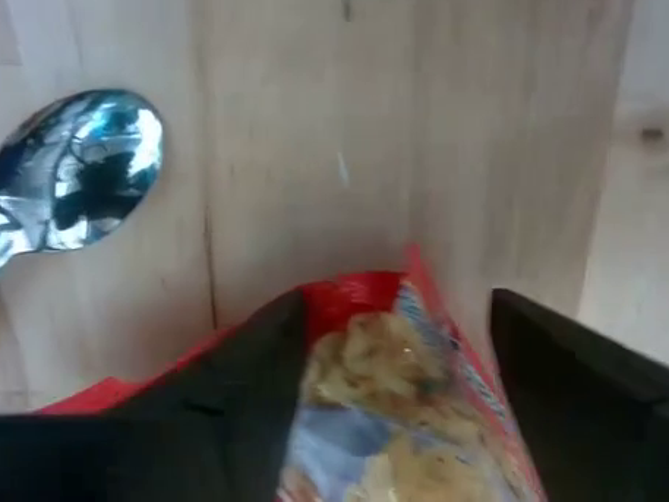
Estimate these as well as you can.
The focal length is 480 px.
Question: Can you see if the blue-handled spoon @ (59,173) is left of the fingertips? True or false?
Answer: True

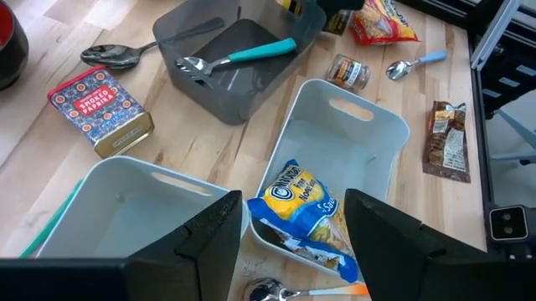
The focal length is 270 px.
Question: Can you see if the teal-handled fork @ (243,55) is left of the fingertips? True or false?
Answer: True

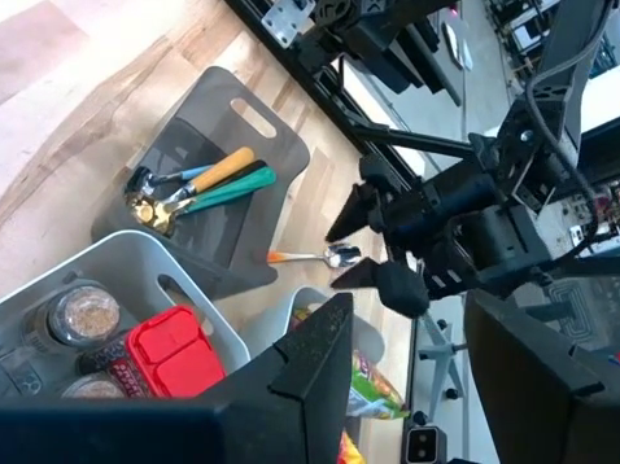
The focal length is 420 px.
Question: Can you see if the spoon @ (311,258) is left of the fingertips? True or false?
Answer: True

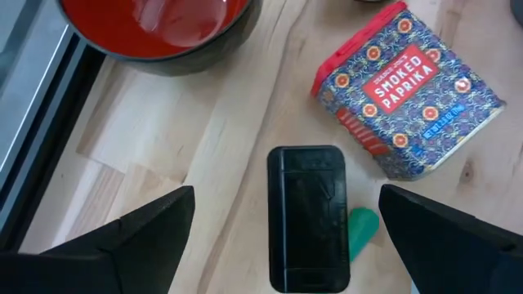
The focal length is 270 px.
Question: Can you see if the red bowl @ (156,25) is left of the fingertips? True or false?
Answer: True

